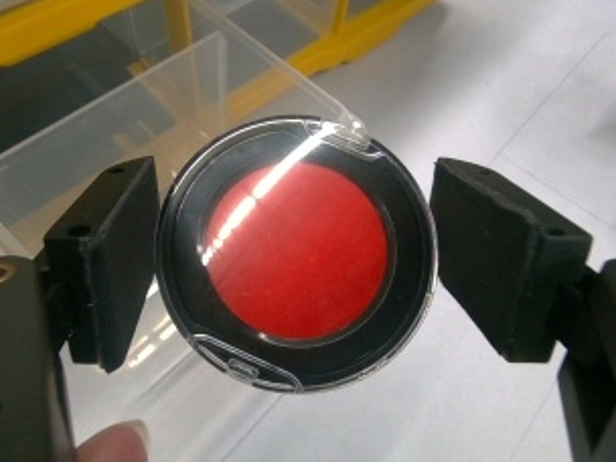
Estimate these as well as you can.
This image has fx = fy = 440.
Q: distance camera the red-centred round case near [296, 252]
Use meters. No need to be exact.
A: Roughly 0.09 meters.
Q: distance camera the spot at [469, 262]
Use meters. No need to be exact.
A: Roughly 0.10 meters.
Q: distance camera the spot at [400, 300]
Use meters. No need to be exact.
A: Roughly 0.09 meters.
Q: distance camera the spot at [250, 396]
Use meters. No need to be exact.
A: Roughly 0.20 meters.
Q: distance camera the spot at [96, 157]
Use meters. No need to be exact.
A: Roughly 0.16 meters.
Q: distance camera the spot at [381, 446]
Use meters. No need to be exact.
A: Roughly 0.20 meters.
